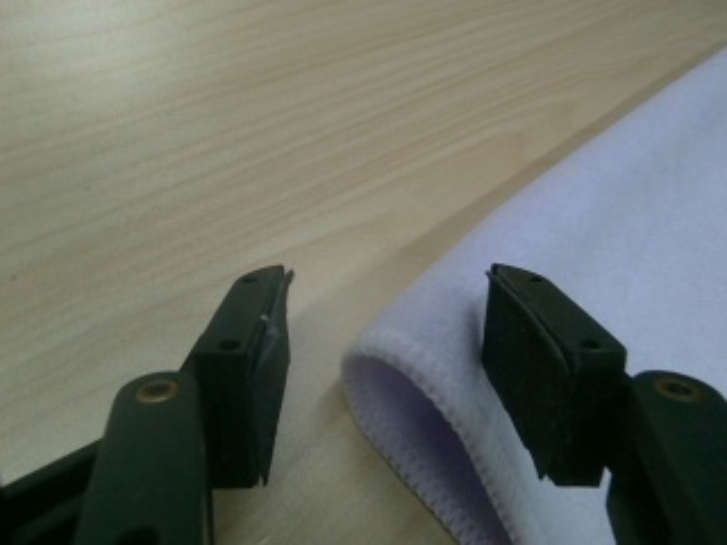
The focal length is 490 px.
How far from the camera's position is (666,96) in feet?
0.744

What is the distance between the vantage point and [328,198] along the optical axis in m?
0.152

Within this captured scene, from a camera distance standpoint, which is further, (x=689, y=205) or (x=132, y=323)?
(x=689, y=205)

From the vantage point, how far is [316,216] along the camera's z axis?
0.148 metres

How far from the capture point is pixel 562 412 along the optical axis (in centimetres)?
7.2

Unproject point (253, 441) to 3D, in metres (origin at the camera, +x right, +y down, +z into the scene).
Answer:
(-0.016, 0.025, 0.072)

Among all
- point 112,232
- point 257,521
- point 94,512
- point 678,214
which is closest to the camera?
point 94,512

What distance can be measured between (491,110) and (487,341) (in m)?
0.129

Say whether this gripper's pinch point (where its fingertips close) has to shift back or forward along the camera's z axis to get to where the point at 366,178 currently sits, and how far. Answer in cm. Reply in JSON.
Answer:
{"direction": "forward", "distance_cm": 4.7}

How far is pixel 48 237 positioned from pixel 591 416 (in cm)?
12.6

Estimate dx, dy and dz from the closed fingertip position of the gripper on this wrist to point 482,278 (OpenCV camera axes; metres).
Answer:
(0.024, -0.006, 0.004)

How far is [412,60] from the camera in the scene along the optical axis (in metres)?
0.198

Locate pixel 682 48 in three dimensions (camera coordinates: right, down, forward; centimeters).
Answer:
(17.0, -12.0, 27.0)

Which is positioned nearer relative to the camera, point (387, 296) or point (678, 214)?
point (387, 296)

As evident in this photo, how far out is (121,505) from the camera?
0.050m

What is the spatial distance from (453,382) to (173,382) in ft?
0.161

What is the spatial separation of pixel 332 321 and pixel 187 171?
62mm

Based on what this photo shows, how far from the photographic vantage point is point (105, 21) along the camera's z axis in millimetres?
161

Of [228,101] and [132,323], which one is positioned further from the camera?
[228,101]

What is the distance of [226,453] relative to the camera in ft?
0.239

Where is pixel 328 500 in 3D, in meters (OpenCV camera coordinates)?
(-0.008, 0.052, 0.111)

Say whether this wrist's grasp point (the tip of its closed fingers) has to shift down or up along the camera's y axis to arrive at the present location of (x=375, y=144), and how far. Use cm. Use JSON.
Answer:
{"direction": "up", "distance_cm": 5.2}

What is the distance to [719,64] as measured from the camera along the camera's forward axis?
0.249 meters

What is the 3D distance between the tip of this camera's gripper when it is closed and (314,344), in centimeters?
2.5

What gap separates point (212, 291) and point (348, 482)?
0.058 metres

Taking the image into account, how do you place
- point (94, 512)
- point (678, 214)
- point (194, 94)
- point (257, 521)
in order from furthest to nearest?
1. point (678, 214)
2. point (194, 94)
3. point (257, 521)
4. point (94, 512)

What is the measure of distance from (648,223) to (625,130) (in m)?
0.044
